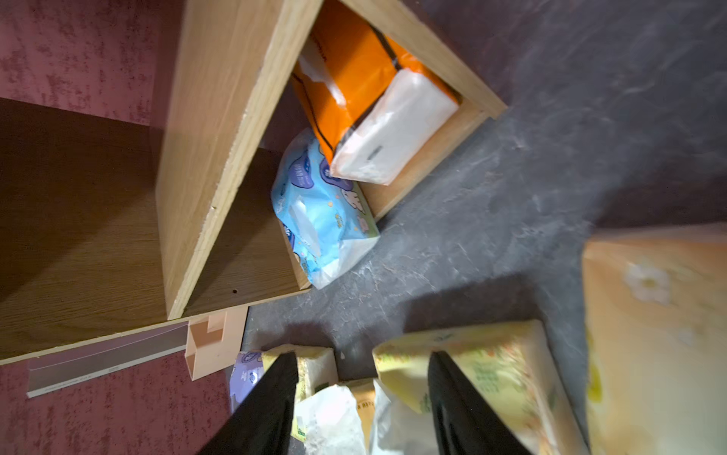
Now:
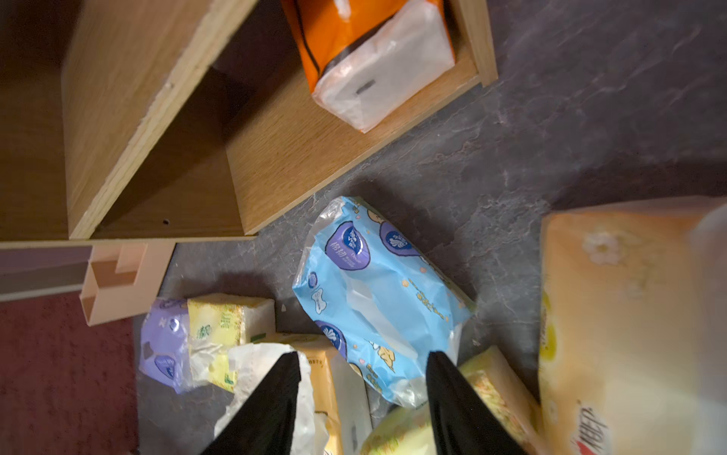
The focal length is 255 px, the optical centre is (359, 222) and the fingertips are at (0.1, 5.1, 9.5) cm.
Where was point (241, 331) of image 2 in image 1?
[305, 382]
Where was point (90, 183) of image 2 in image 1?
[176, 278]
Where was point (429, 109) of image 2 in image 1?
[443, 153]
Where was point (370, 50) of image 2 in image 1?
[371, 124]
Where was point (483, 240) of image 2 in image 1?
[526, 272]
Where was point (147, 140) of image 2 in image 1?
[206, 245]
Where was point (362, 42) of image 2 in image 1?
[362, 120]
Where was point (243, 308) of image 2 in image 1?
[305, 360]
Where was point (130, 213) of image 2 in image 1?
[208, 289]
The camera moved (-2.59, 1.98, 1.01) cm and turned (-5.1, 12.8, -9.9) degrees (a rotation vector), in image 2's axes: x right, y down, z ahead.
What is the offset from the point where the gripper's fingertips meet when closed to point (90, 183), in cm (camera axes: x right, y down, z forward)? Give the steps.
Same point in image 1: (176, 278)
Lens distortion: small, but non-square pixels can throw off triangulation
Depth by eye ≈ 17.1 cm
Right of the camera ≈ -18.1 cm
Down from the camera ≈ -2.4 cm
From the fingertips = (right, down, depth) - fingertips = (-18.1, -2.4, 17.1) - (0.1, 5.1, 9.5) = (-18.2, -7.5, 7.6) cm
If I closed now, would that point be between the fingertips? no
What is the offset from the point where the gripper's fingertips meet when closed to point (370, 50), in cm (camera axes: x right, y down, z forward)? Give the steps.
Same point in image 1: (371, 124)
Lens distortion: small, but non-square pixels can throw off triangulation
Depth by eye ≈ 15.4 cm
Right of the camera ≈ 0.7 cm
Down from the camera ≈ -9.7 cm
From the fingertips = (right, down, depth) - fingertips = (0.7, -9.7, 15.4) - (0.1, 5.1, 9.5) = (0.6, -14.8, 5.9) cm
If I closed now, would that point be between the fingertips? no
